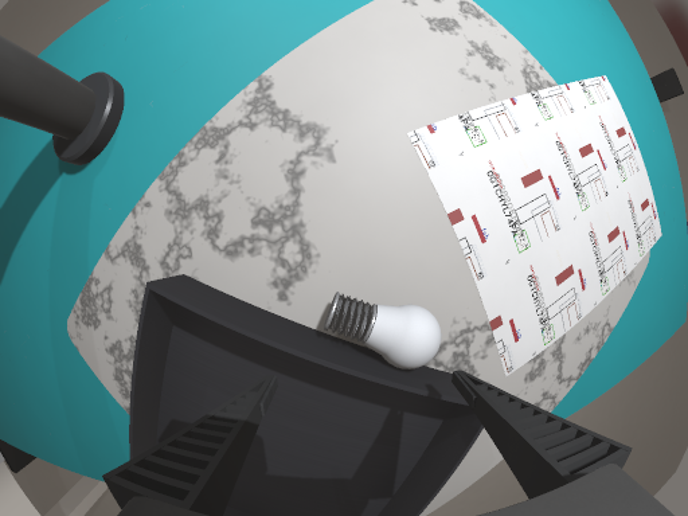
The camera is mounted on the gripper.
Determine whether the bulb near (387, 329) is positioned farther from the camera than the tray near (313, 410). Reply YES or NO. NO
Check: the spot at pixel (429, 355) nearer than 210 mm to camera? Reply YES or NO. YES
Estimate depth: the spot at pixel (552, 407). It's roughly 20.8 cm from the lens.
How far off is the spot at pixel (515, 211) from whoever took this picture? Roughly 19.6 cm from the viewpoint.
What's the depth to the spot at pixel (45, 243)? Close to 18.3 cm.
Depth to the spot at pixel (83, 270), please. About 18.7 cm from the camera.
